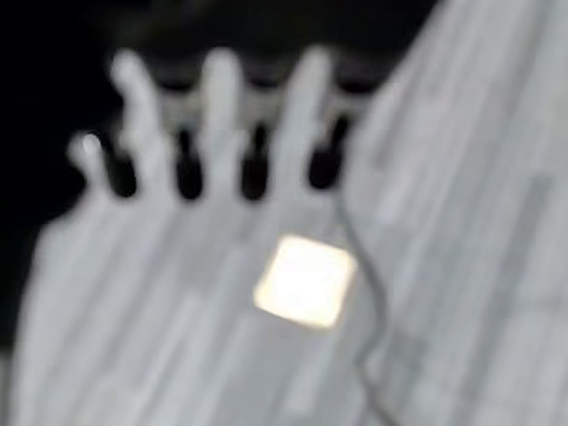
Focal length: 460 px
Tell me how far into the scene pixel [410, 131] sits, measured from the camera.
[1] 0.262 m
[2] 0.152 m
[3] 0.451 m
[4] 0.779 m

4

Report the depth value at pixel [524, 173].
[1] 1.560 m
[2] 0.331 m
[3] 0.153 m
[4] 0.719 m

4

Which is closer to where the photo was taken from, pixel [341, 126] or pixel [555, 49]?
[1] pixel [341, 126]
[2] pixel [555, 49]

1

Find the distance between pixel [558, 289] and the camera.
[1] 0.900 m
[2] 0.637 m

2

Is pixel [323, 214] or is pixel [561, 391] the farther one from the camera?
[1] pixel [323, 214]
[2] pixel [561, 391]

1

